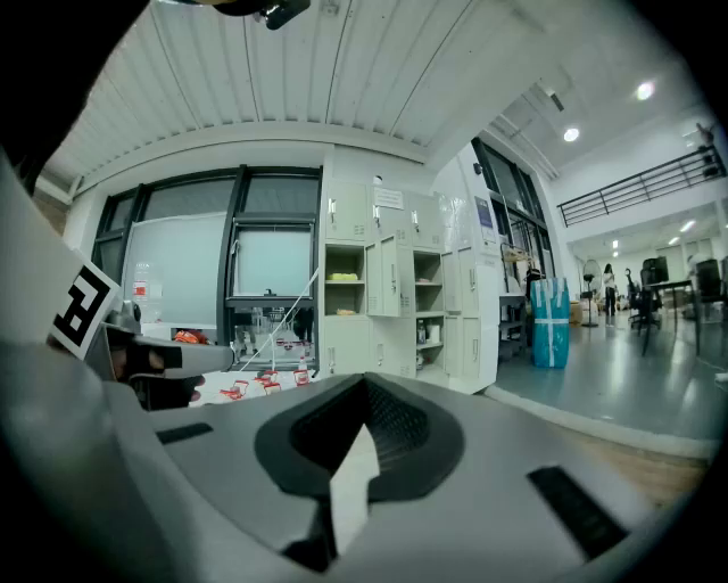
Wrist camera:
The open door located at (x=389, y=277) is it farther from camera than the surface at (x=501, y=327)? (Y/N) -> N
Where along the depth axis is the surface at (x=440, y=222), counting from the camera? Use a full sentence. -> The range from the camera to the surface at (x=440, y=222) is 122.6 cm.
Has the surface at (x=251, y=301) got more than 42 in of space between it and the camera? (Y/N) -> Y
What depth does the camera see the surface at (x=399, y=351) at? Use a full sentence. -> From where the picture was taken, the surface at (x=399, y=351) is about 103.1 cm away.
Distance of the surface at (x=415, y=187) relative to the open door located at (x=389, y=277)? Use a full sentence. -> A string stretched from the open door located at (x=389, y=277) to the surface at (x=415, y=187) would measure 148.1 cm.
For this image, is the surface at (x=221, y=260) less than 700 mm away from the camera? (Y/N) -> N
